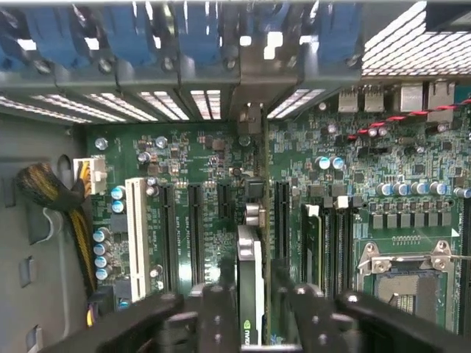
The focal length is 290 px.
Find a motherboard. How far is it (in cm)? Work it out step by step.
Location: (360, 198)
Endpoints: (93, 218), (462, 219)
Size in pixels = sqrt((462 - 93)**2 + (219 - 218)**2) = 369 px
Physical size ~ 27.4 cm
Depth = focal length * physical size / size in pixels = 290 * 27.4 / 369 = 21.5 cm
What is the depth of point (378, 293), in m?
0.218
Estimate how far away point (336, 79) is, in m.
0.099
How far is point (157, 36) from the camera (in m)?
0.090
